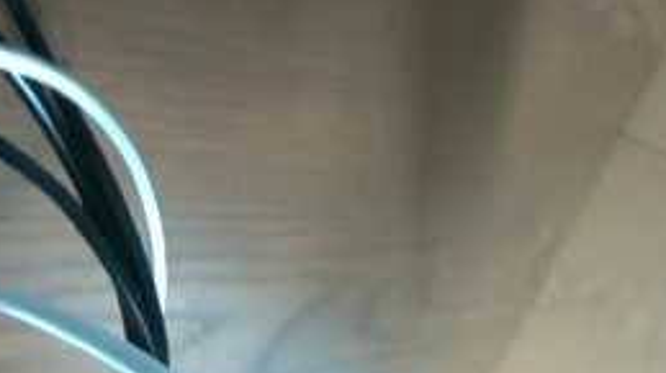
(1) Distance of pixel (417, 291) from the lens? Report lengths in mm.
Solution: 518 mm
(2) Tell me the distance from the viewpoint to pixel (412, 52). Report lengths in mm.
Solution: 355 mm
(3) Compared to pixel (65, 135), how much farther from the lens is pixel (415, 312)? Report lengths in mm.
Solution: 339 mm
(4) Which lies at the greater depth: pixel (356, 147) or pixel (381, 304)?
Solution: pixel (381, 304)
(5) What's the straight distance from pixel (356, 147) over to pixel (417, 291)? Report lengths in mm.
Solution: 190 mm
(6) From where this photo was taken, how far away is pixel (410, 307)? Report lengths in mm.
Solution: 522 mm
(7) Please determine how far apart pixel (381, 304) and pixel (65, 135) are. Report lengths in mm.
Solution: 303 mm
